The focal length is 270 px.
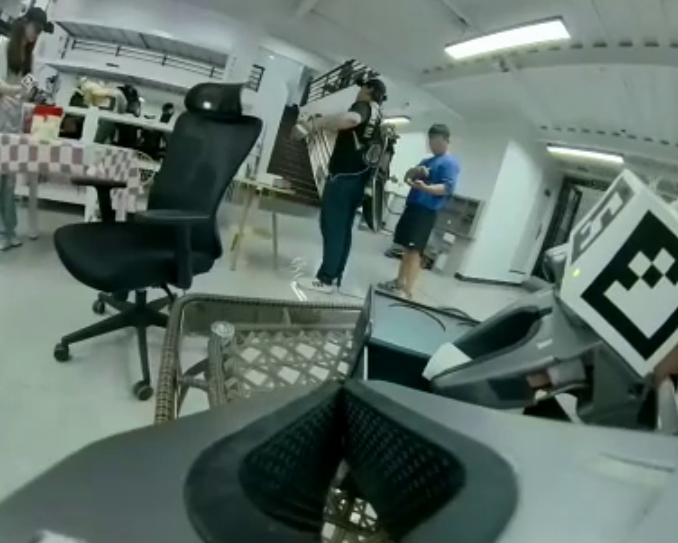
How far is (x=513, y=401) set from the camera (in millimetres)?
147

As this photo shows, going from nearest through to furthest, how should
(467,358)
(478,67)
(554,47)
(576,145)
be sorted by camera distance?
(467,358) → (554,47) → (478,67) → (576,145)

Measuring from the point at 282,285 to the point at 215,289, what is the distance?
1.714ft

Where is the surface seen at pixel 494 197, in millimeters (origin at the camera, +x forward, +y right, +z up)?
(3760, 2415, 1122)

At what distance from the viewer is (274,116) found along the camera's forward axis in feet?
15.555

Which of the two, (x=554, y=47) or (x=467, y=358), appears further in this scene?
(x=554, y=47)

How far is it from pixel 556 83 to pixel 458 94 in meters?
1.581

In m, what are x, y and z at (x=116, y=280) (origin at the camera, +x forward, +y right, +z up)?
(0.662, -0.641, -0.035)

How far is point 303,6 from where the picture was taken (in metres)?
2.200

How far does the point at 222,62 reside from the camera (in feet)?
7.343

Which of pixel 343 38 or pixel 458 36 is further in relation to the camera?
pixel 343 38

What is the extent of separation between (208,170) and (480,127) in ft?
14.556

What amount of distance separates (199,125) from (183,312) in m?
1.059

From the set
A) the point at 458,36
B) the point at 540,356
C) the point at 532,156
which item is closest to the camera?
the point at 540,356

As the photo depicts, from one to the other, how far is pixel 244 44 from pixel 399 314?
3622 mm

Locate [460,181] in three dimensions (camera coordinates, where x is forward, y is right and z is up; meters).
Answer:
(4.123, 2.020, 1.481)

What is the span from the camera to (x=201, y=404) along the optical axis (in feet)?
0.798

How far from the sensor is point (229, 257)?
7.601ft

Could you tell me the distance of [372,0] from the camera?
204.9 centimetres

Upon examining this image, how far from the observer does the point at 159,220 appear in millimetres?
658

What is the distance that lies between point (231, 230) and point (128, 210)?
4.454 ft

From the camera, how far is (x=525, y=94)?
2797 mm

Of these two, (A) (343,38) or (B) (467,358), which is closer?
(B) (467,358)
